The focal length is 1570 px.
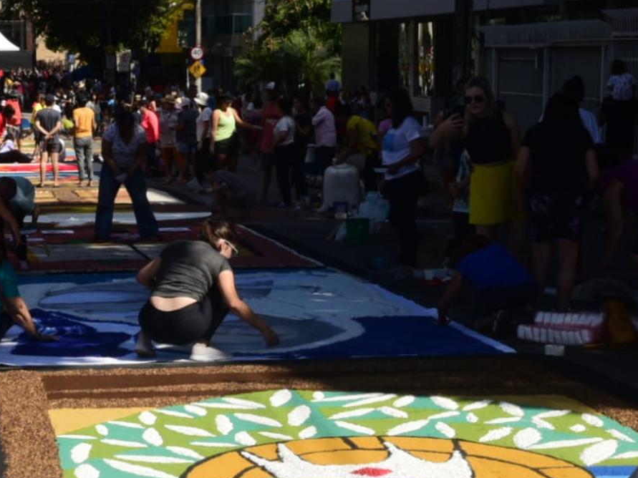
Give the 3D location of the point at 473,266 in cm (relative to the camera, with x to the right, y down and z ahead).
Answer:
(114, 21, 1165)

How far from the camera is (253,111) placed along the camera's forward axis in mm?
35554

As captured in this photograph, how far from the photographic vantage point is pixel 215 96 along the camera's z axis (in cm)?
2799

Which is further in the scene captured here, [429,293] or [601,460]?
[429,293]

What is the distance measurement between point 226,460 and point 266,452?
0.25m

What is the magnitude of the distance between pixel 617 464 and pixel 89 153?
875 inches

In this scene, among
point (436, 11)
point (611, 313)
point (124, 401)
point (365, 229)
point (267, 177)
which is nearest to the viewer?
point (124, 401)

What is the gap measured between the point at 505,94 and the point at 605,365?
2592 cm

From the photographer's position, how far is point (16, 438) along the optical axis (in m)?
8.13

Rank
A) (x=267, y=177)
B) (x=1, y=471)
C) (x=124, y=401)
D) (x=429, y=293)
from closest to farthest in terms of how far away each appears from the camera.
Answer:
(x=1, y=471) → (x=124, y=401) → (x=429, y=293) → (x=267, y=177)

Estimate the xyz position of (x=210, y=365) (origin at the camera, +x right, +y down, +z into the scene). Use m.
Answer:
(-0.72, 0.84, 10.40)

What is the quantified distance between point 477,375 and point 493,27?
1058 inches

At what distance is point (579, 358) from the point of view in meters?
10.7

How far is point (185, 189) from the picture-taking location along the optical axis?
27775mm

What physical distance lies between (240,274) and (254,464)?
7.81 metres

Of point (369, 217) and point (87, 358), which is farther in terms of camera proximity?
point (369, 217)

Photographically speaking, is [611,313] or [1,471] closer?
[1,471]

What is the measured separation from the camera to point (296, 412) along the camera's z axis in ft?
29.3

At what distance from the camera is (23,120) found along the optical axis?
184ft

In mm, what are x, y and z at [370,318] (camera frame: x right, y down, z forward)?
(413, 635, 12561)

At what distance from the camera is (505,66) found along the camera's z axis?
35.9 meters

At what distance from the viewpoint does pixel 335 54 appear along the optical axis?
5533cm

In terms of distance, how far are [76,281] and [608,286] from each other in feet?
16.8
